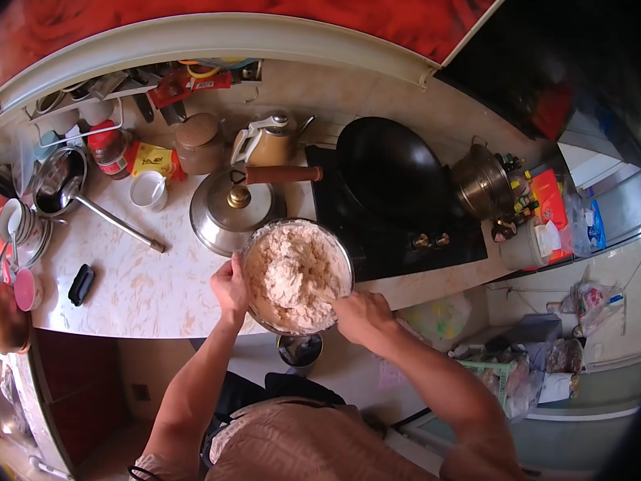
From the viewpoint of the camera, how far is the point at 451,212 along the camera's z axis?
28.34 inches

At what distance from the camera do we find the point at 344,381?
1081 mm

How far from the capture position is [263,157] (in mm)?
573

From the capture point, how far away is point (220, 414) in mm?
395

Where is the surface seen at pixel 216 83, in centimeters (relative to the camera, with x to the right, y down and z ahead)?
(-16.6, -26.0, 32.0)

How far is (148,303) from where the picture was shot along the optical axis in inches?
17.70

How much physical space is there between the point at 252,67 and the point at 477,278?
863 mm

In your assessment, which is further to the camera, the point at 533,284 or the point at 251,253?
the point at 533,284

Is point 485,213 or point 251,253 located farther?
point 485,213

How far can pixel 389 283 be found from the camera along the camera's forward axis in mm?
640

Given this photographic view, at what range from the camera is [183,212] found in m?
0.524

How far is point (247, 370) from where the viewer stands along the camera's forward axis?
1.105 meters

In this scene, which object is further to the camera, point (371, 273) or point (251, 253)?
point (371, 273)

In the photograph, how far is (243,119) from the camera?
59.9 cm

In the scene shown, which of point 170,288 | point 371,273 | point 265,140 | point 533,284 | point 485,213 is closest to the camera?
point 170,288

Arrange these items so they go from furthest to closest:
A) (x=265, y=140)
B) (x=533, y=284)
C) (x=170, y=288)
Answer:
(x=533, y=284), (x=265, y=140), (x=170, y=288)

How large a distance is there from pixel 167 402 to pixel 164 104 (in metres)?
0.461

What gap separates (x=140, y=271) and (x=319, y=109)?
0.623 metres

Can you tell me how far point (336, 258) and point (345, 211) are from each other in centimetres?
15.6

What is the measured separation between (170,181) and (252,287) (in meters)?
0.349

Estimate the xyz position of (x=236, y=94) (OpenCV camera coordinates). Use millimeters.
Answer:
(-209, -377, 528)

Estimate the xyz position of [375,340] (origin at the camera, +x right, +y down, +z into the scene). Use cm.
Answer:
(7.9, 13.9, 32.1)

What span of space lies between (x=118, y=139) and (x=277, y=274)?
1.656 ft
